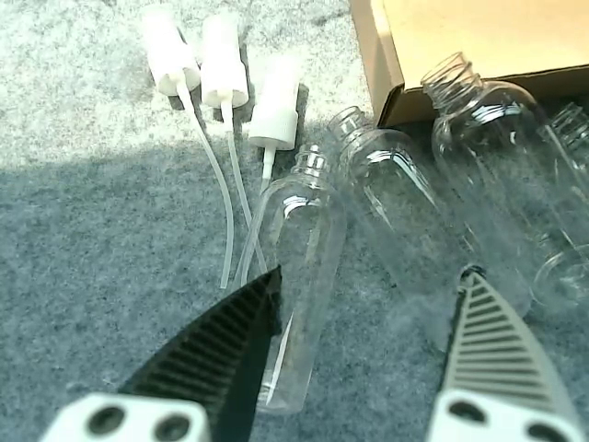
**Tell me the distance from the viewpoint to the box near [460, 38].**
21.6 cm

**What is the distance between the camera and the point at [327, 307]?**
20.0 cm

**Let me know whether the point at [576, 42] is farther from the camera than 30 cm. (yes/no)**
No

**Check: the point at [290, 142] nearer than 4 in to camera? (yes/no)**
No

